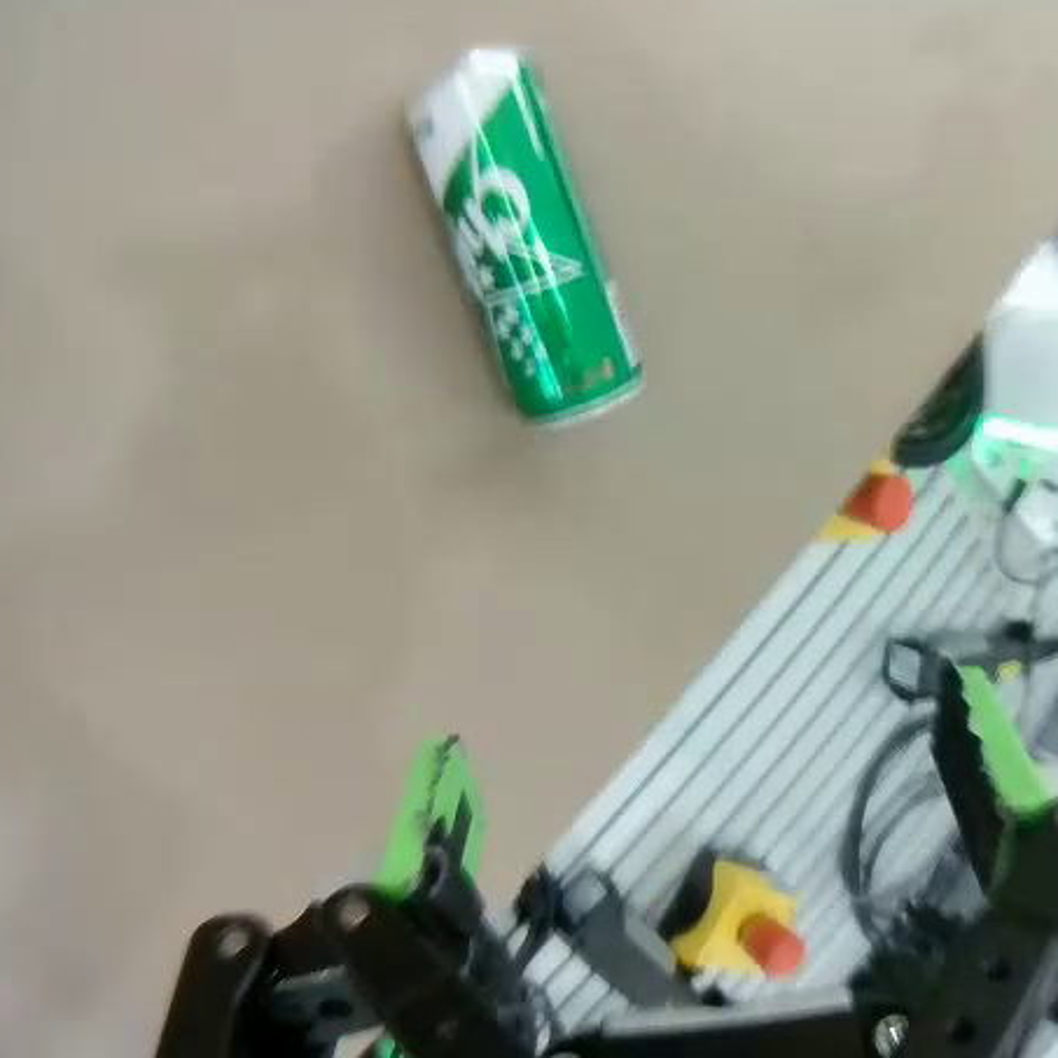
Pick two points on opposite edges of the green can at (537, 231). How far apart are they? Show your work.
Physical size ≈ 4.7 cm
Endpoints: (459, 260), (584, 214)
Size in pixels = √((584 - 459)² + (260 - 214)²) = 133 px
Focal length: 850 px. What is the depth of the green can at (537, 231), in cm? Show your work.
Depth = focal length × physical size / size in pixels = 850 × 4.7 / 133 = 30.0 cm
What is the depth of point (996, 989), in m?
0.069
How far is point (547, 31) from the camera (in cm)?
31.8
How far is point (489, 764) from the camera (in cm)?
35.9
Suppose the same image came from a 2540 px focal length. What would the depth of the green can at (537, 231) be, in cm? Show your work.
Depth = focal length × physical size / size in pixels = 2540 × 4.7 / 133 = 89.8 cm
